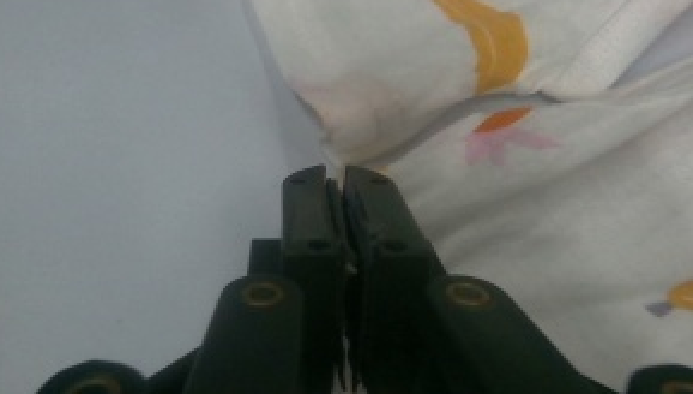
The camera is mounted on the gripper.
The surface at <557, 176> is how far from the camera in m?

About 0.12 m from the camera.

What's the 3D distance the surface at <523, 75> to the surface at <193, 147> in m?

Just about 0.08 m.

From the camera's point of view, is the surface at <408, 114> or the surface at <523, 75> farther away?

Probably the surface at <523, 75>.

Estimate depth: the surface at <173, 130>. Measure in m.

Looks like 0.13 m.

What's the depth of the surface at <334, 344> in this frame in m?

It's about 0.08 m away.

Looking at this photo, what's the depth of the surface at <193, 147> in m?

Maybe 0.12 m.

